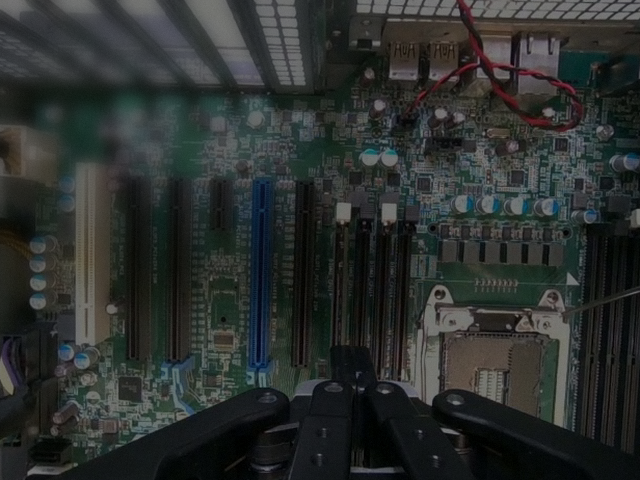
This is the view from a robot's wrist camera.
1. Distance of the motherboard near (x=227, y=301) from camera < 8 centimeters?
no
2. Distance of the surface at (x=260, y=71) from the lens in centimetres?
17.1 centimeters
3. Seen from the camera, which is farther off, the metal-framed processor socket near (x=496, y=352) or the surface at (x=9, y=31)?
the metal-framed processor socket near (x=496, y=352)
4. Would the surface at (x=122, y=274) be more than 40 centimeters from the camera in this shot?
no
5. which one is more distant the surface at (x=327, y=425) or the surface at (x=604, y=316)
the surface at (x=604, y=316)
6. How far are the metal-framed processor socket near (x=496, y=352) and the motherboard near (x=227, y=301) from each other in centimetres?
13.7 centimeters
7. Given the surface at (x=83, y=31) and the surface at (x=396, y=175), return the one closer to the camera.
the surface at (x=83, y=31)
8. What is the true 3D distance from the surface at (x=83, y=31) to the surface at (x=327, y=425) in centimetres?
14.9 centimeters
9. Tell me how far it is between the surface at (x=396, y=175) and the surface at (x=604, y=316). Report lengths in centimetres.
12.6 centimeters
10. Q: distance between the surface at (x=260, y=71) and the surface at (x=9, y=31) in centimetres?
8.8 centimeters
